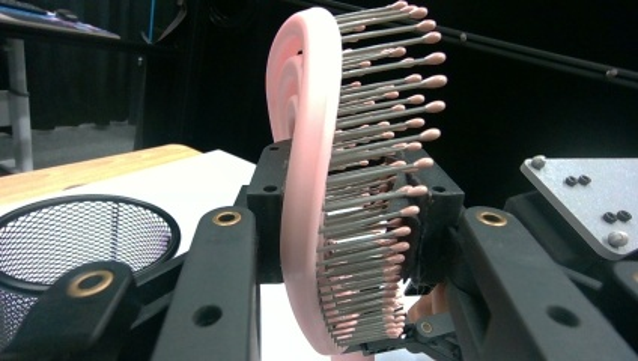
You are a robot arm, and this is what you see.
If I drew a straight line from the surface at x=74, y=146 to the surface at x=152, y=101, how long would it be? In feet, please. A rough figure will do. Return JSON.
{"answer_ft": 3}

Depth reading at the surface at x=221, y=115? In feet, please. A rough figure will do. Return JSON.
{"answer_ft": 5}

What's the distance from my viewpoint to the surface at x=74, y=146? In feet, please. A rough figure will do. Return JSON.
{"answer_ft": 6}

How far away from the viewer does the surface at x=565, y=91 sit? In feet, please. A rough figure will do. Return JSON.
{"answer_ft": 3}

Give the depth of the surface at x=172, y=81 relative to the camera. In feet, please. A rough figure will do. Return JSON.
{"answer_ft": 4}

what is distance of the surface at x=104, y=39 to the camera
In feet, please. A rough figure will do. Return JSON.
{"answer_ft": 3}

